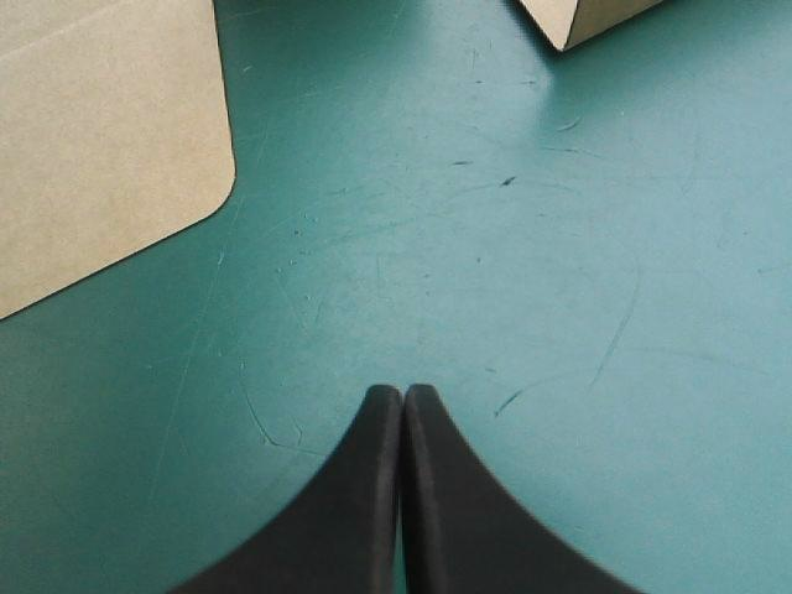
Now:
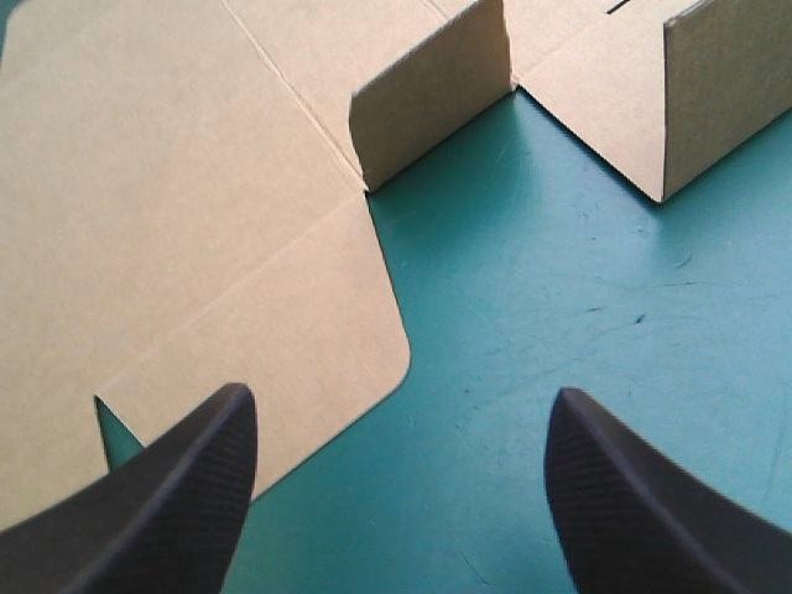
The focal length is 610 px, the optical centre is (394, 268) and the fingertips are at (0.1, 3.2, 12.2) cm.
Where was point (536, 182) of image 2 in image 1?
[427, 2]
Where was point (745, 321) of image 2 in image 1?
[618, 200]
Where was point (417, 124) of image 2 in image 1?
out of view
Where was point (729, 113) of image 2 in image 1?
out of view
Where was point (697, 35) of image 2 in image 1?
out of view
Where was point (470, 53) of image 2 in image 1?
out of view
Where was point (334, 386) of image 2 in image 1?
[128, 202]
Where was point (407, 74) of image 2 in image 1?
out of view
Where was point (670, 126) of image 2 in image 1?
out of view
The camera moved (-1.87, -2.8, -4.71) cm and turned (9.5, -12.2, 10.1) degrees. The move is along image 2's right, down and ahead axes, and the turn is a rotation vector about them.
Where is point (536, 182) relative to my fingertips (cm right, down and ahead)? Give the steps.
In image 1: (427, 2)
Lens distortion: small
Without the rotation = (427, 2) rotated by (-9.5, 12.2, -10.1) degrees = (517, 97)
Parallax in y = 97 - 182 = -85 px
Pixels from centre = 97 - 268 = -171 px
Depth = (focal length * move down - pixels from centre * move ahead) / parallax = (610 * (-2.8) - (-171) * (-4.71)) / (-85) = (-1708 - 805.41) / (-85) = -2513.41 / (-85) = 29.6 cm
Right of the camera = (x - centre x) * depth / focal length = (536 - 394) * 29.6 / 610 = 6.9 cm
Down from the camera = (y - centre y) * depth / focal length = (182 - 268) * 29.6 / 610 = -4.2 cm
Offset = (right, down, depth) - fingertips = (6.9, -4.2, 29.6) - (0.1, 3.2, 12.2) = (6.8, -7.4, 17.4) cm
Between the fingers? no
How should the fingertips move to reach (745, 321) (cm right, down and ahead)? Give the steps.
In image 1: (618, 200)
Lens distortion: small
Without the rotation = (618, 200) rotated by (-9.5, 12.2, -10.1) degrees = (768, 245)
Parallax in y = 245 - 321 = -76 px
Pixels from centre = 245 - 268 = -23 px
Depth = (focal length * move down - pixels from centre * move ahead) / parallax = (610 * (-2.8) - (-23) * (-4.71)) / (-76) = (-1708 - 108.33) / (-76) = -1816.33 / (-76) = 23.9 cm
Right of the camera ~ 13.6 cm
Down from the camera ~ 2.0 cm
Offset = (right, down, depth) - fingertips = (13.6, 2.0, 23.9) - (0.1, 3.2, 12.2) = (13.5, -1.2, 11.7) cm
Between the fingers? no
